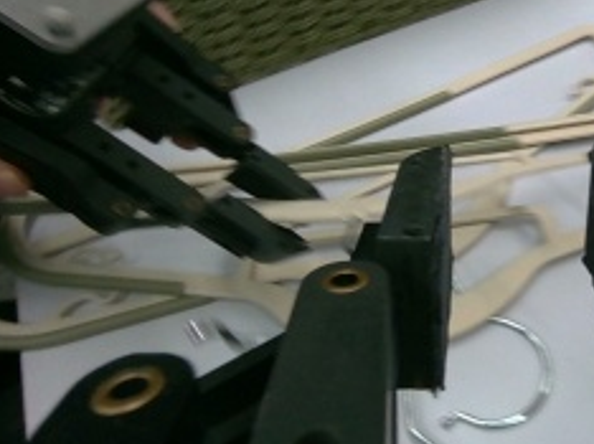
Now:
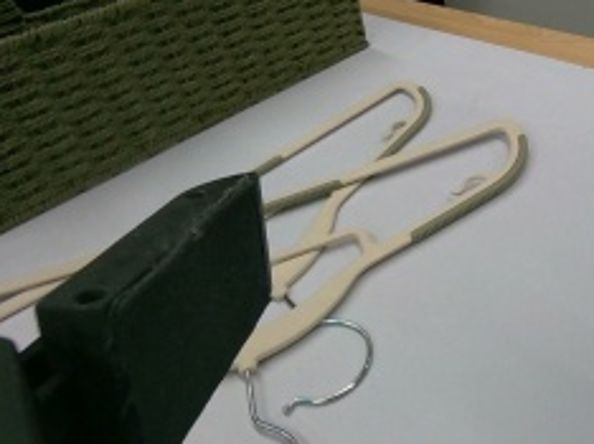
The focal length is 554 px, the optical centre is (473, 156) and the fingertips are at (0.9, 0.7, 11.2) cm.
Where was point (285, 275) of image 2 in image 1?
[453, 246]
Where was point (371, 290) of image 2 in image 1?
[551, 293]
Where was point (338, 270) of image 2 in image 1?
[514, 256]
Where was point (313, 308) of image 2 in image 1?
[484, 298]
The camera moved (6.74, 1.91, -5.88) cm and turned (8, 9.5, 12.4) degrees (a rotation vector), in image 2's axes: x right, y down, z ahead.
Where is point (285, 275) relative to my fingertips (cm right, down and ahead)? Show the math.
Match in image 1: (453, 246)
Lens distortion: small
Corrected for the turn = (453, 246) rotated by (-8, -9.5, -12.4) degrees = (388, 342)
Disparity in x = 388 - 285 = 103 px
Pixels from centre = 388 - 473 = -85 px
Depth = (focal length · move right - pixels from centre · move ahead) / disparity = (554 · 6.74 - (-85) · (-5.88)) / 103 = (3733.96 - 499.8) / 103 = 3234.16 / 103 = 31.4 cm
Right of the camera = (x - centre x) · depth / focal length = (285 - 473) · 31.4 / 554 = -10.7 cm
Down from the camera = (y - centre y) · depth / focal length = (275 - 156) · 31.4 / 554 = 6.7 cm
Offset = (right, down, depth) - fingertips = (-10.7, 6.7, 31.4) - (0.9, 0.7, 11.2) = (-11.6, 6.0, 20.2) cm
Would the fingertips close on that exact spot? no
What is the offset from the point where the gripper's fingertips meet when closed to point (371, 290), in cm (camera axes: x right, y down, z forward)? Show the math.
Match in image 1: (551, 293)
Lens distortion: small
Corrected for the turn = (551, 293) rotated by (-8, -9.5, -12.4) degrees = (497, 365)
Disparity in x = 497 - 371 = 126 px
Pixels from centre = 497 - 473 = 24 px
Depth = (focal length · move right - pixels from centre · move ahead) / disparity = (554 · 6.74 - 24 · (-5.88)) / 126 = (3733.96 - (-141.12)) / 126 = 3875.08 / 126 = 30.8 cm
Right of the camera = (x - centre x) · depth / focal length = (371 - 473) · 30.8 / 554 = -5.7 cm
Down from the camera = (y - centre y) · depth / focal length = (290 - 156) · 30.8 / 554 = 7.4 cm
Offset = (right, down, depth) - fingertips = (-5.7, 7.4, 30.8) - (0.9, 0.7, 11.2) = (-6.6, 6.7, 19.6) cm
Would the fingertips close on that exact spot? no
